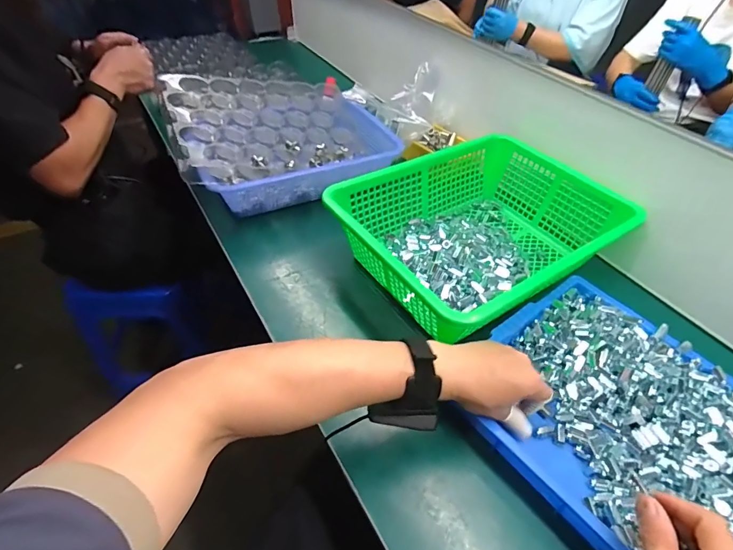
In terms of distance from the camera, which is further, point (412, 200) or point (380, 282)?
point (412, 200)

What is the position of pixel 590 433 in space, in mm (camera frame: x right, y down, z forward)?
(257, 182, 440)

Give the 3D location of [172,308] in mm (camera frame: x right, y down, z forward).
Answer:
(-482, 87, 1015)

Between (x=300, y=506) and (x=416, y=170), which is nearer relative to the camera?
(x=300, y=506)

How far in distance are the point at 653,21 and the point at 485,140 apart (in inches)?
37.66

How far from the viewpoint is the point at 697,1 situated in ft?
3.740

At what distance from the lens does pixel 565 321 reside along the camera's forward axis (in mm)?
516

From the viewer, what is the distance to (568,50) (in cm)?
134.0

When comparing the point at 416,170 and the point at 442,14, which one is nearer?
the point at 416,170

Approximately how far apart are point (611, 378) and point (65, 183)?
0.888m

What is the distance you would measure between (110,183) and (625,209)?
0.967 meters

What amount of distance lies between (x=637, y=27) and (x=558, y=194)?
1054 millimetres

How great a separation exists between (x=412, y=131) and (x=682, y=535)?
796mm

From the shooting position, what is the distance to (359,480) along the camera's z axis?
1.483ft

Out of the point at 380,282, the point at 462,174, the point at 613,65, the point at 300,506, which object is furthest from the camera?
the point at 613,65

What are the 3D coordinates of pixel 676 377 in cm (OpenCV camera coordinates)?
(36.9, 12.2, 45.6)

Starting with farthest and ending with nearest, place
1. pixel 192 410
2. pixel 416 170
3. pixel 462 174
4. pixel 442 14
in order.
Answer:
pixel 442 14 > pixel 462 174 > pixel 416 170 > pixel 192 410

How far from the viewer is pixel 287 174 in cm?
70.5

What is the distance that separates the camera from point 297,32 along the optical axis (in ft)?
4.569

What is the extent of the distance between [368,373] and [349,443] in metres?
0.171

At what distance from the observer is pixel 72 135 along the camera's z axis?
702mm

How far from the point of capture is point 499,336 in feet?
1.627

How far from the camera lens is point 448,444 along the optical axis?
0.458m
